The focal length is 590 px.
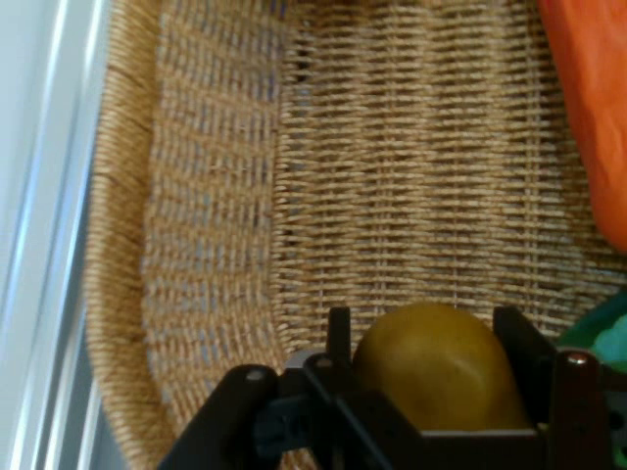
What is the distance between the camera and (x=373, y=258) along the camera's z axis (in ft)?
0.837

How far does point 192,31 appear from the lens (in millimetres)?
259

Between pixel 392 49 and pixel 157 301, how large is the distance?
0.151m

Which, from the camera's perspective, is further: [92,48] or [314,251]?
[92,48]

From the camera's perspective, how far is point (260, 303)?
10.34 inches

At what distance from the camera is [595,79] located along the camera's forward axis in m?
0.203

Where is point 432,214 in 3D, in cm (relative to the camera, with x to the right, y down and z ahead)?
(5.0, -0.8, 24.9)

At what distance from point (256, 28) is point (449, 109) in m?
0.097

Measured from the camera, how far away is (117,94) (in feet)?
0.750

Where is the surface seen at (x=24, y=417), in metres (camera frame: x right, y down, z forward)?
(-0.163, 0.103, 0.335)

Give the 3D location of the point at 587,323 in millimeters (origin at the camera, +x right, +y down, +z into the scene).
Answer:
(95, 31, 208)

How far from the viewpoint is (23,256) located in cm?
35.5

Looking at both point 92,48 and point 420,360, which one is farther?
point 92,48

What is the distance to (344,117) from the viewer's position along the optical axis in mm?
270

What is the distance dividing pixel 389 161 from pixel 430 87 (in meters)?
0.036

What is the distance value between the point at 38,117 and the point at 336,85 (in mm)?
205

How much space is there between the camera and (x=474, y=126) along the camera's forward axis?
251 millimetres

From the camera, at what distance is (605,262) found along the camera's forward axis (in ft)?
0.735

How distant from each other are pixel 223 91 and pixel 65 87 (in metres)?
0.153

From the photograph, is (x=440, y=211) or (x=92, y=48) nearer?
(x=440, y=211)

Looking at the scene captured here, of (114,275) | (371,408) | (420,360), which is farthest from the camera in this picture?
(114,275)

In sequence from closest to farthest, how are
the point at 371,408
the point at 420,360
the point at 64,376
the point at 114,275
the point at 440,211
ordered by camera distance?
the point at 371,408
the point at 420,360
the point at 114,275
the point at 440,211
the point at 64,376

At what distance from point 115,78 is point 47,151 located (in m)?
0.160
